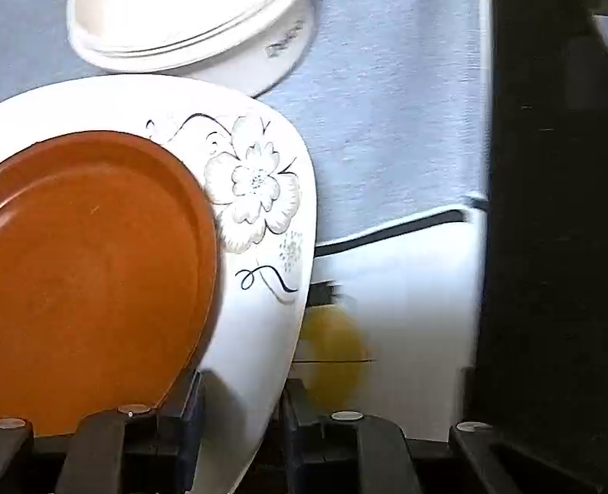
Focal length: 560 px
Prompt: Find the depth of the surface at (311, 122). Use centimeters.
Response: Approx. 25.0 centimeters

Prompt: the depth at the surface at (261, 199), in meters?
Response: Approx. 0.181 meters

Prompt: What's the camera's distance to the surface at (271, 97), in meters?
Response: Approx. 0.265 meters

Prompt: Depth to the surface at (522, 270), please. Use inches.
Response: Approx. 7.7 inches

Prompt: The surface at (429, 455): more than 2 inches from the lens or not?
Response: Yep

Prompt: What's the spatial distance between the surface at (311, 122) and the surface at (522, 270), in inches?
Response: Approx. 4.4 inches

